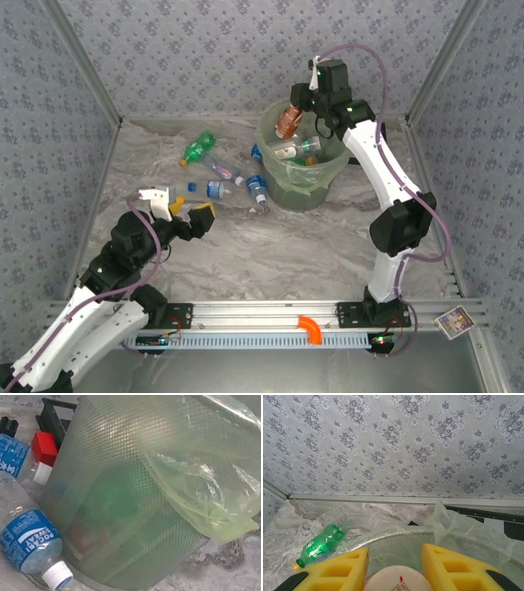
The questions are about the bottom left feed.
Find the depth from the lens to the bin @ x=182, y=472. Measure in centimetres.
Roughly 30.0 cm

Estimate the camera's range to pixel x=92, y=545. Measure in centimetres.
Roughly 40.5 cm

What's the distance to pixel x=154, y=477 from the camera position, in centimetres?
Roughly 32.2 cm

